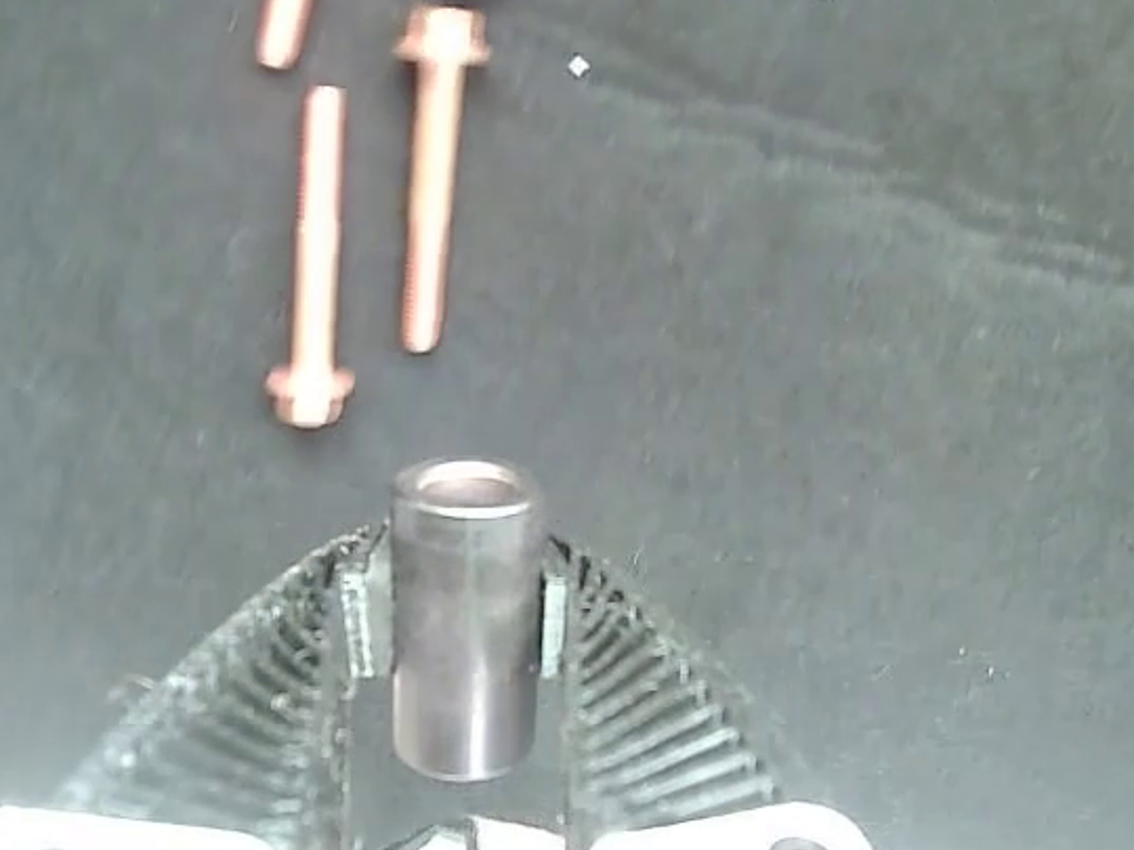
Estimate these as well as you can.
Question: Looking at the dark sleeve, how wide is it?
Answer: around 0.7 in

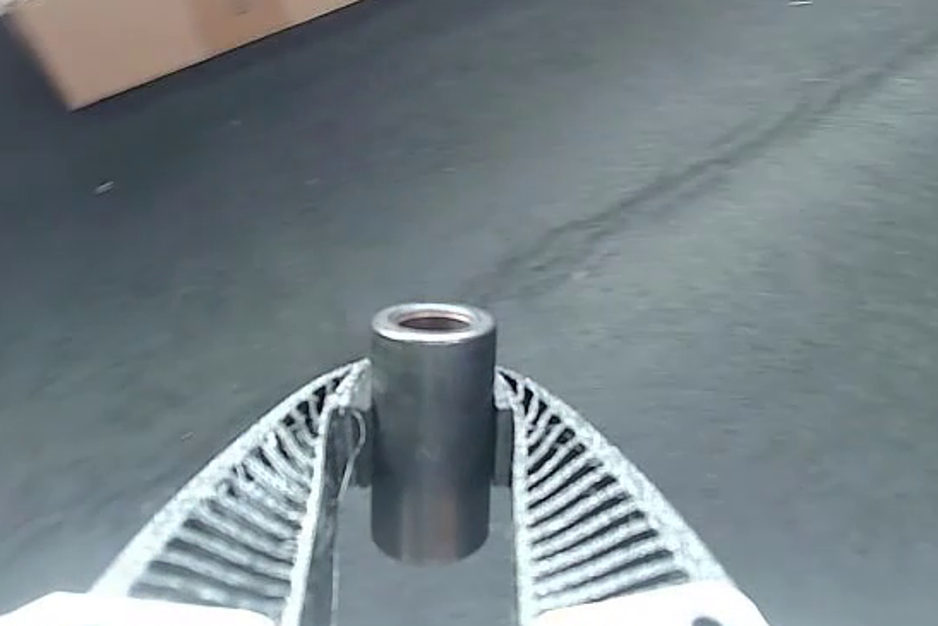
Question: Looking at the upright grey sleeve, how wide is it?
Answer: around 0.8 in

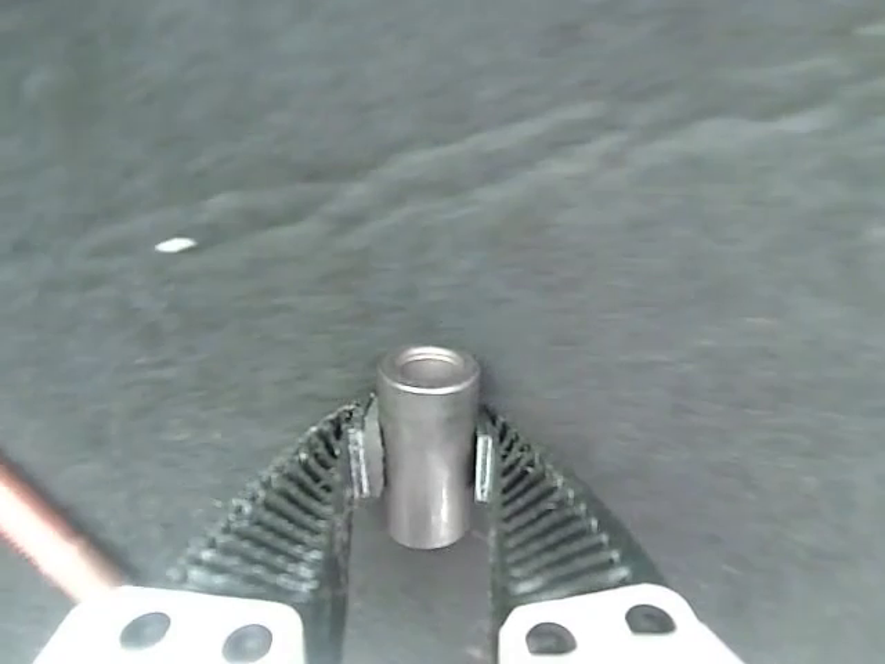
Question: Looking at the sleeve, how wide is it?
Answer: around 0.6 in

